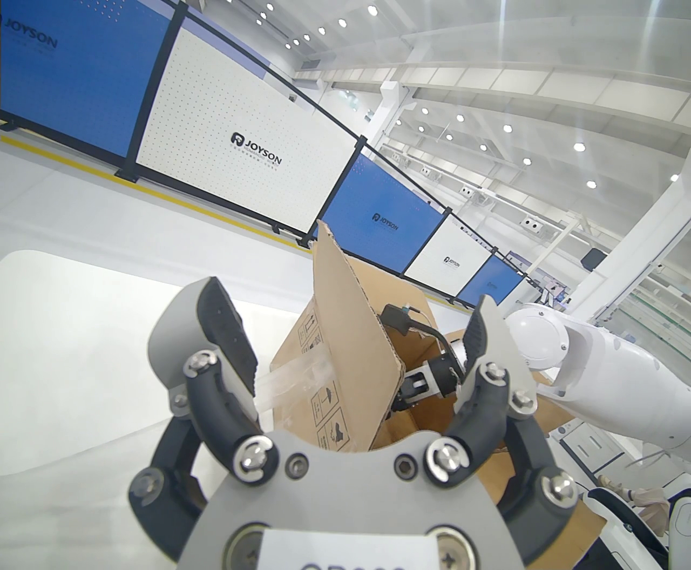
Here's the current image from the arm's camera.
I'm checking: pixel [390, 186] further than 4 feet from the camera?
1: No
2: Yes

2

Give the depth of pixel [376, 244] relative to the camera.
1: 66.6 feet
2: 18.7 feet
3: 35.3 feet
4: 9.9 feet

4

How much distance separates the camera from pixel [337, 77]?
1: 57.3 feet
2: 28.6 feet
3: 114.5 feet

2

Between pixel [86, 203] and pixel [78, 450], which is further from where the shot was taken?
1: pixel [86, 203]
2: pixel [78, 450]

1

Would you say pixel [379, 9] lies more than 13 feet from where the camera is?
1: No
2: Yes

2

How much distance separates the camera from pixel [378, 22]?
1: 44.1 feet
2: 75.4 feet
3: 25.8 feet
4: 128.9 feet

3

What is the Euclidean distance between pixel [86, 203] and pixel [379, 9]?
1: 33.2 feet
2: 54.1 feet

1

